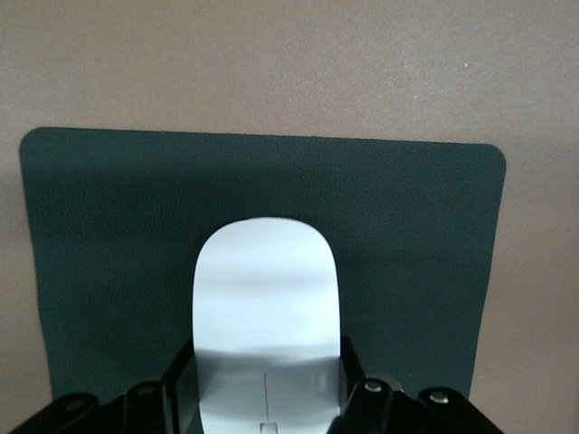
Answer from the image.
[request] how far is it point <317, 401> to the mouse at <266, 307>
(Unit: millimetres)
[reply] approx 47 millimetres
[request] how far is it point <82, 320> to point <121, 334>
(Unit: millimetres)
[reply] approx 18 millimetres
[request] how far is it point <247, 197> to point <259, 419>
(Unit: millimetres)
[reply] approx 97 millimetres
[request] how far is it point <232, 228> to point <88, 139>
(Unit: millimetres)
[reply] approx 68 millimetres
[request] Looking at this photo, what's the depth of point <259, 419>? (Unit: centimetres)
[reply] The camera is 15.2 centimetres from point <259, 419>.
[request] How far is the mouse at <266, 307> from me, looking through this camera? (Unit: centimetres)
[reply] 14.6 centimetres from the camera.
